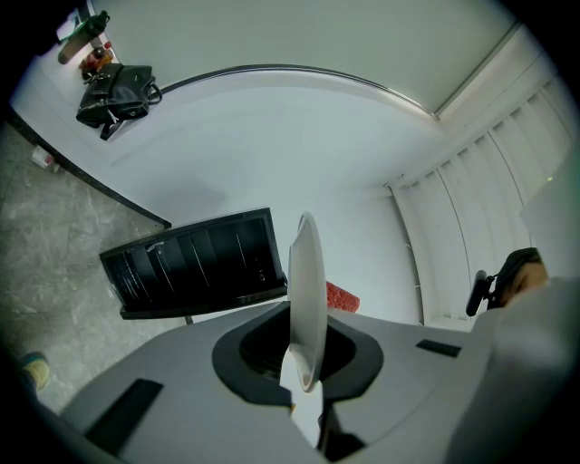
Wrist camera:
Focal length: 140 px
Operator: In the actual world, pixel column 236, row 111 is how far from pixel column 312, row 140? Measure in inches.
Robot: Estimated: 18.1 in.
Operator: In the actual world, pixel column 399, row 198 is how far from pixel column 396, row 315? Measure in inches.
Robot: Estimated: 63.5 in.
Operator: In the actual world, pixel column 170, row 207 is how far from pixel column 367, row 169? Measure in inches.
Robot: Estimated: 72.3 in.
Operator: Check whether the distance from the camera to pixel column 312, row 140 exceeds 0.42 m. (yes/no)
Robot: Yes.
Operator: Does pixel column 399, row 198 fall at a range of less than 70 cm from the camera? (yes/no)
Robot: No.
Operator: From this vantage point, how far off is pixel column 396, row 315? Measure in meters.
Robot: Depth: 1.408 m.
